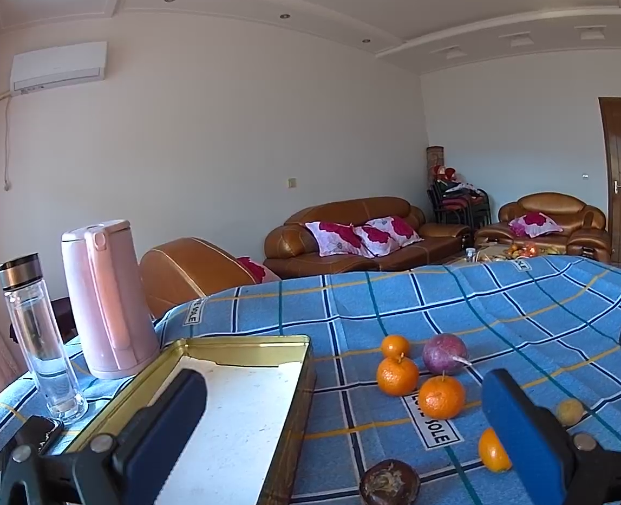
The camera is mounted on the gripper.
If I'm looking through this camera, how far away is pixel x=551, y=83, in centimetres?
296.5 cm

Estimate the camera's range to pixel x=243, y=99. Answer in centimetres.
274.5 cm

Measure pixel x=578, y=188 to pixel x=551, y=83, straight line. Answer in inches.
55.1 in

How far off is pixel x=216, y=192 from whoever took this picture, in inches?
105.3 in

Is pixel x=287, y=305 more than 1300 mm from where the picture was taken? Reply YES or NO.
NO

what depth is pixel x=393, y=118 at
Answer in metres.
4.013 m

